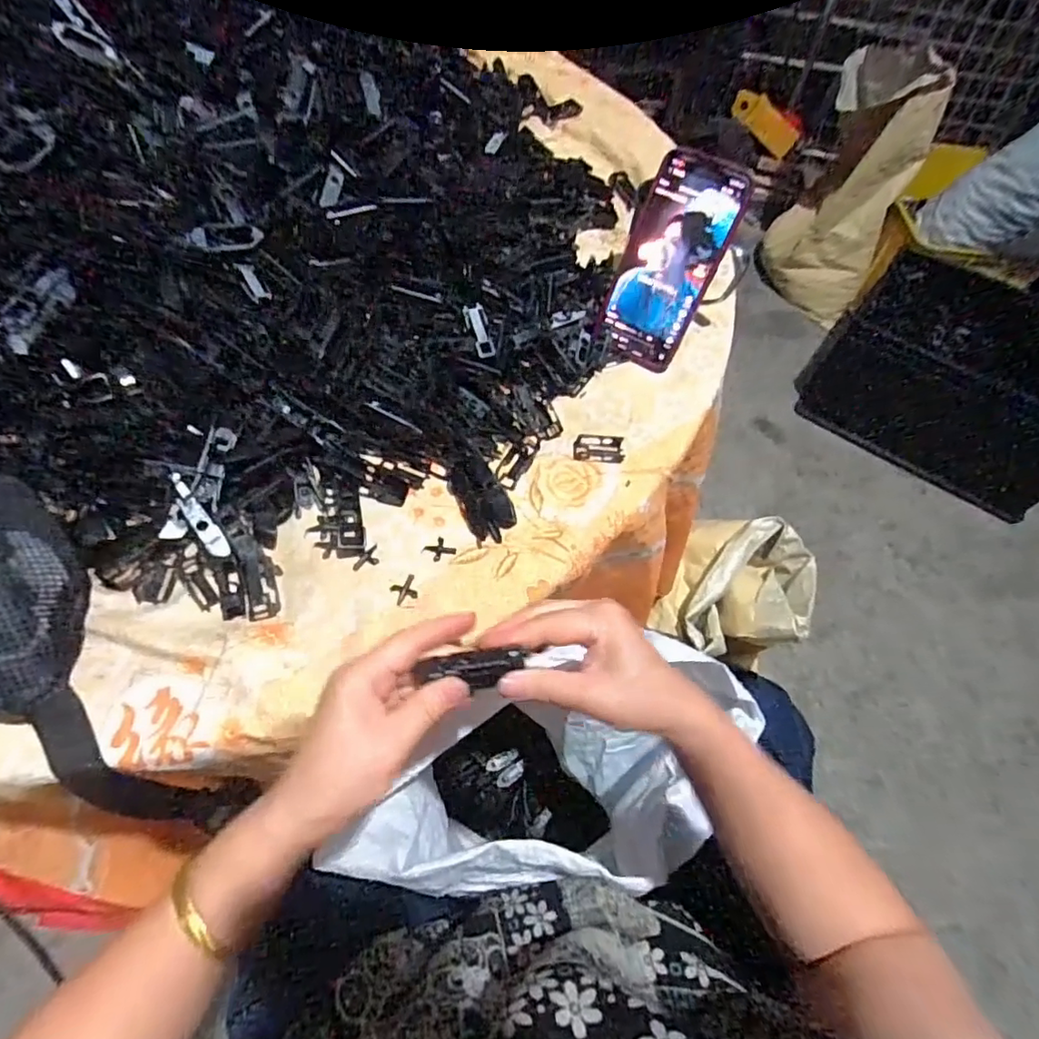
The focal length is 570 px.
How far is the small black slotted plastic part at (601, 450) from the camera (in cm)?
46.5
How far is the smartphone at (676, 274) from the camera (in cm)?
47.9
